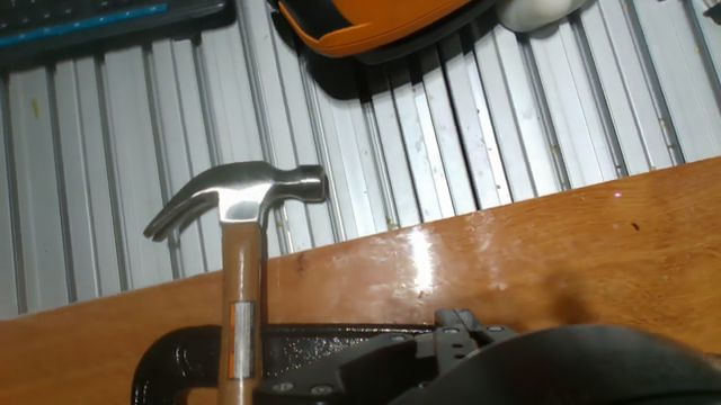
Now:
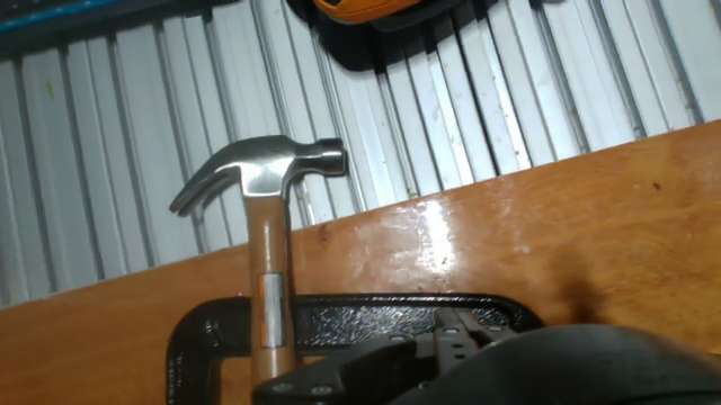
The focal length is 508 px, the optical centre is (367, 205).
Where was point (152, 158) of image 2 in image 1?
[132, 179]
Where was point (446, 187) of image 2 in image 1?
[426, 219]
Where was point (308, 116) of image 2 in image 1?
[291, 143]
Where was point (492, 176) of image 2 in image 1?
[473, 209]
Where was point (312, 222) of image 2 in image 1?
[291, 250]
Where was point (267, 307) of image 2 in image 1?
[237, 337]
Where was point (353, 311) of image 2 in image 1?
[325, 341]
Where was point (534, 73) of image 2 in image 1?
[517, 109]
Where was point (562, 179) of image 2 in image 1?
[543, 215]
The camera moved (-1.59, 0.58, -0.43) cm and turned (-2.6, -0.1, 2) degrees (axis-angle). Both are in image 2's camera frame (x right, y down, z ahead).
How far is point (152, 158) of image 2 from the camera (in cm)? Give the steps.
Same point in image 1: (132, 179)
Lens distortion: small
With the camera's turn undone = (132, 179) rotated by (2.6, 0.1, -2) degrees = (131, 164)
Parallax in x = 131 − 152 = -21 px
Pixels from centre = 131 − 367 = -236 px
Depth = (focal length × move right − pixels from centre × move ahead) ÷ parallax = (508 × (-1.59) − (-236) × (-0.43)) ÷ (-21) = (-807.72 − 101.48) ÷ (-21) = -909.2 ÷ (-21) = 43.3 cm
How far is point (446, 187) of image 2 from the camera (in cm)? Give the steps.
Same point in image 1: (426, 219)
Lens distortion: small
With the camera's turn undone = (426, 219) rotated by (2.6, 0.1, -2) degrees = (427, 194)
Parallax in x = 427 − 446 = -19 px
Pixels from centre = 427 − 367 = 60 px
Depth = (focal length × move right − pixels from centre × move ahead) ÷ parallax = (508 × (-1.59) − 60 × (-0.43)) ÷ (-19) = (-807.72 − (-25.8)) ÷ (-19) = -781.92 ÷ (-19) = 41.2 cm
